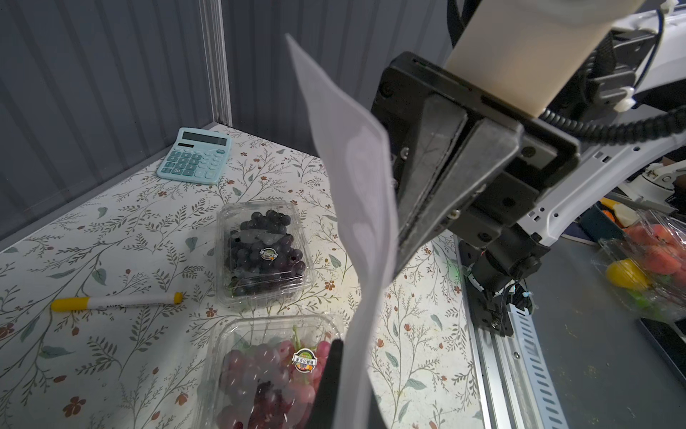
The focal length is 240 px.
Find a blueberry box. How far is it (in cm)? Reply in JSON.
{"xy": [261, 246], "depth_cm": 36.4}
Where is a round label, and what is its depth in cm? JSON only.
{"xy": [303, 356], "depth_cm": 24.8}
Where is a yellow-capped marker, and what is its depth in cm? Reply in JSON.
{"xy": [94, 302], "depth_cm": 30.9}
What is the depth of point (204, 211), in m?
0.471
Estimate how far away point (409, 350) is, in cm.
36.9
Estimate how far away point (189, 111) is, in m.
0.655
